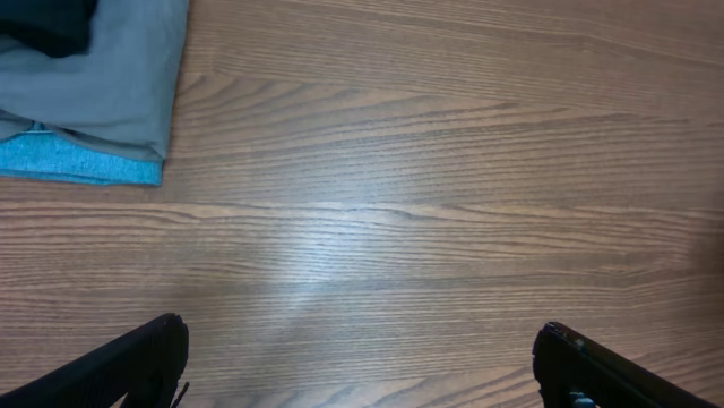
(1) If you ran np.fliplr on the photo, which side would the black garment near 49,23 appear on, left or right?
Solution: right
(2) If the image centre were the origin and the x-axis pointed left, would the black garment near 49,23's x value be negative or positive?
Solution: positive
